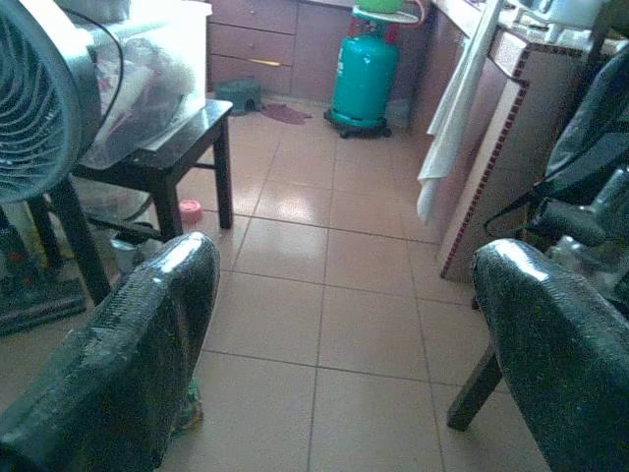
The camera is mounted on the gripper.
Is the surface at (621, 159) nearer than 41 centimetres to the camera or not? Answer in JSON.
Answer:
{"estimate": false}
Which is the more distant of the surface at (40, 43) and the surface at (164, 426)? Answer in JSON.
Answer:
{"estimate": "surface at (40, 43)"}
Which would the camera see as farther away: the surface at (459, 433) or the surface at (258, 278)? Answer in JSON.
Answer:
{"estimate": "surface at (258, 278)"}
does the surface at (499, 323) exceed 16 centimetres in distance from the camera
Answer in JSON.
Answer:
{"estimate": false}
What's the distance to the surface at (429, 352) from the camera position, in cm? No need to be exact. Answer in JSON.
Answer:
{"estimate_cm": 96}
